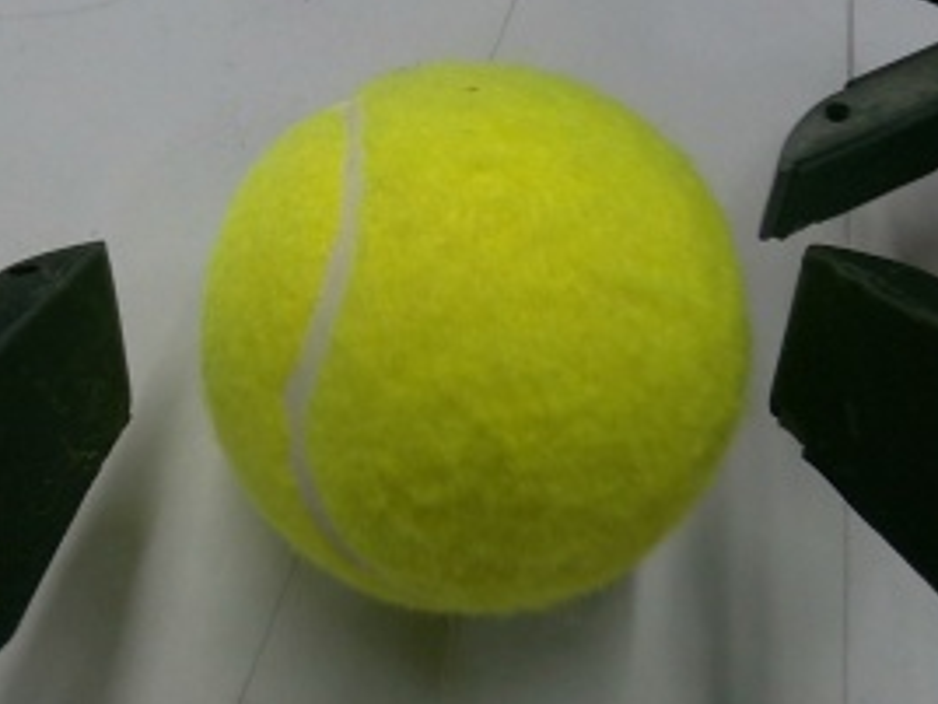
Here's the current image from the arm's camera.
- need width of the tennis ball
Reply in plain English.
- Something like 5.7 centimeters.
- How much distance separates the camera from the tennis ball? Reply in plain English.
- 6.7 centimeters.
